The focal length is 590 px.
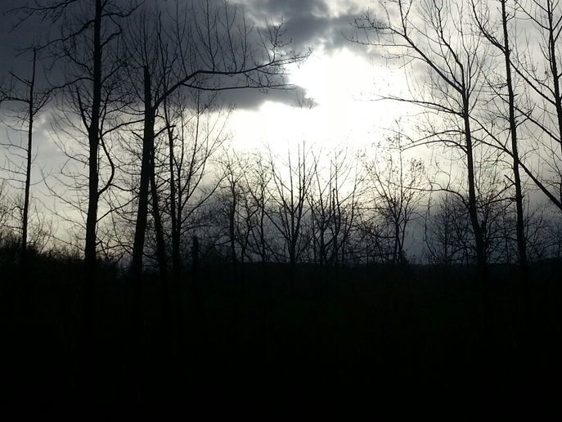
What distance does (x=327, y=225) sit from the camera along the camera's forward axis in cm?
3982

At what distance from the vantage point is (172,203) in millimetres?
16223

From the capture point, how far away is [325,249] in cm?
3887

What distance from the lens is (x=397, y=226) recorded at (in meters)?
35.0

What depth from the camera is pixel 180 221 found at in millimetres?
16694

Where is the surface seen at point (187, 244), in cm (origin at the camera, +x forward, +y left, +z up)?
(2287, 343, -124)

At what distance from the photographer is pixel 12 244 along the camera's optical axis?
15.4 metres

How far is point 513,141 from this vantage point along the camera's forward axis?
42.7 ft

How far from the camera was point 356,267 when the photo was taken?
120 ft

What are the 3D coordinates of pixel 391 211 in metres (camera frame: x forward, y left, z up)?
(34.75, -6.68, -0.03)

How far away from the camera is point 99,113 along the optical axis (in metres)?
11.9
